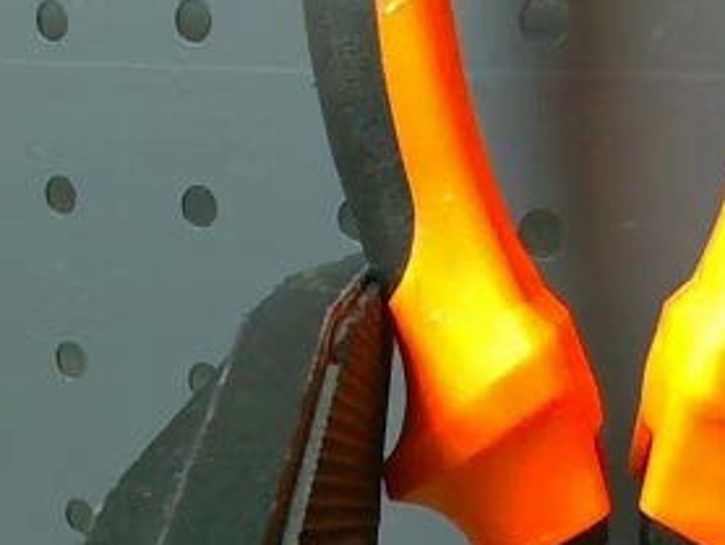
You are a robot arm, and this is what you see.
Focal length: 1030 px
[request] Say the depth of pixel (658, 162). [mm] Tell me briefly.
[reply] Seen from the camera, pixel (658, 162) lies at a depth of 115 millimetres.
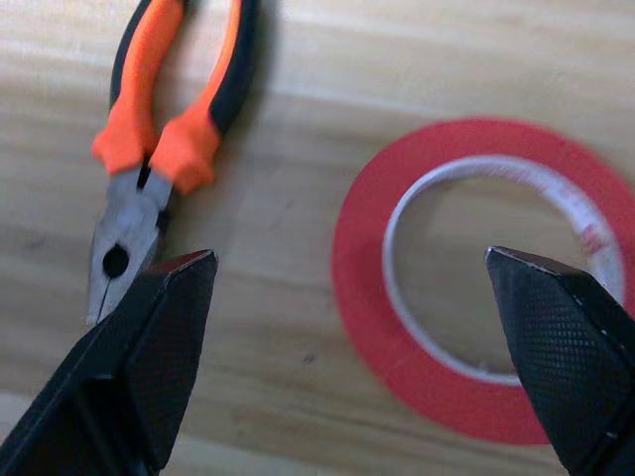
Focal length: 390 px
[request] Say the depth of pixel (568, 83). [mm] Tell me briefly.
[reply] Seen from the camera, pixel (568, 83) lies at a depth of 162 millimetres.
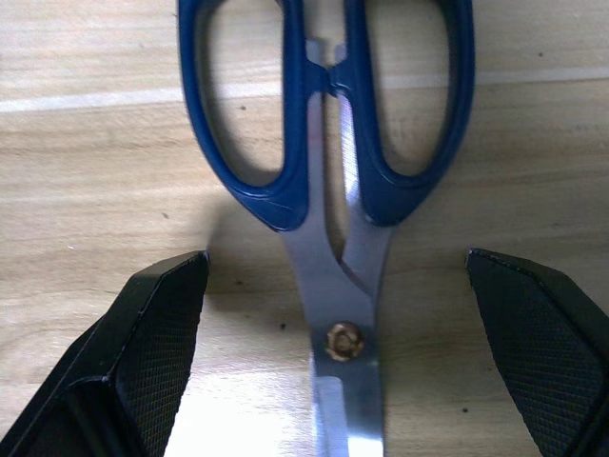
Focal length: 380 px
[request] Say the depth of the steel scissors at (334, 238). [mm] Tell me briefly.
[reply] Seen from the camera, the steel scissors at (334, 238) lies at a depth of 108 millimetres.
